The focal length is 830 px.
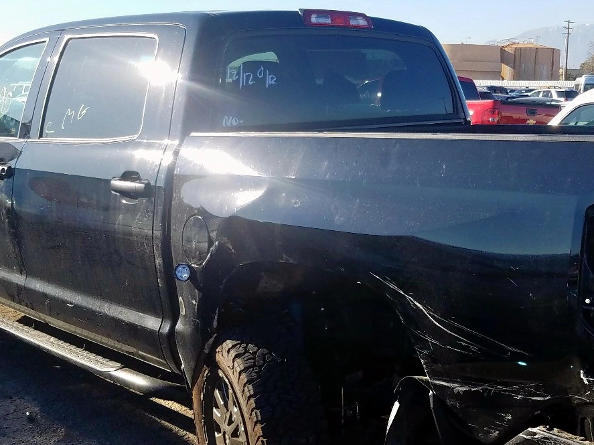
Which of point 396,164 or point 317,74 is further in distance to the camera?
point 317,74

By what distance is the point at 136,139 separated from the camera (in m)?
3.71

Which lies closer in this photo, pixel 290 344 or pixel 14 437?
pixel 290 344

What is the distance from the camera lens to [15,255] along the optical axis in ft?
15.2

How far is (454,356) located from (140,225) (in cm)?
165

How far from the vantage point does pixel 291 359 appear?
3.19 m

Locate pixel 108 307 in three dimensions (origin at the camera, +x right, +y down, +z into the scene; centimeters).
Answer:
(-88, 40, 392)

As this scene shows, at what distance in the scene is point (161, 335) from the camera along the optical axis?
11.7 feet

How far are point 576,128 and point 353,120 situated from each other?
1271 millimetres

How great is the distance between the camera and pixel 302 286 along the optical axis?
3119 mm

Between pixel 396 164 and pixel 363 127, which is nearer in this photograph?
pixel 396 164

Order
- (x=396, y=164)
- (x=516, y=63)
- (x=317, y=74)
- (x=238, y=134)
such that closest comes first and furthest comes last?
(x=396, y=164)
(x=238, y=134)
(x=317, y=74)
(x=516, y=63)

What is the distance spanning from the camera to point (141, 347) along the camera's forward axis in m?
3.78

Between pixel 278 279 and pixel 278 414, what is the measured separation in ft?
1.68

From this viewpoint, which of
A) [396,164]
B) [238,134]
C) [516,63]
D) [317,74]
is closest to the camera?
[396,164]

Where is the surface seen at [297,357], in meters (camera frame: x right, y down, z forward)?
(0.00, 0.52, 3.21)

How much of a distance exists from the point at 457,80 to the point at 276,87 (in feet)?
4.99

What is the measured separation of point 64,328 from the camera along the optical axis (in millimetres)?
4473

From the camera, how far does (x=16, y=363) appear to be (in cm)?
578

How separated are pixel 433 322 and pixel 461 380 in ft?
0.62

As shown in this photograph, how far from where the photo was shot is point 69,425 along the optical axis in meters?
4.71

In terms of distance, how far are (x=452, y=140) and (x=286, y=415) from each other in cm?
128

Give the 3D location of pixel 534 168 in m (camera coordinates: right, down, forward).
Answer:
(0.66, -0.15, 2.25)
